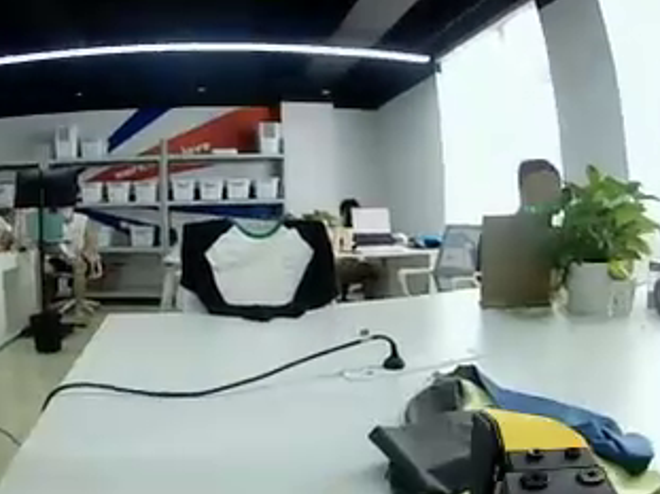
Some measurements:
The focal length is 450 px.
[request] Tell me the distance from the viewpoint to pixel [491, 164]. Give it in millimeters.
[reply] About 3841 millimeters.
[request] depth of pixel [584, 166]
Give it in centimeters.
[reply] It's about 272.1 centimeters away.
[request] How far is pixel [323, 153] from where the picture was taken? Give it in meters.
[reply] 5.546 meters or so.
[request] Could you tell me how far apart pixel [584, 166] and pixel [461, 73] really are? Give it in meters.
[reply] About 1.873 meters apart.
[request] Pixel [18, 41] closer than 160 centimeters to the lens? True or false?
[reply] False
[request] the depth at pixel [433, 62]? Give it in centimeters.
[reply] 444.0 centimeters from the camera.
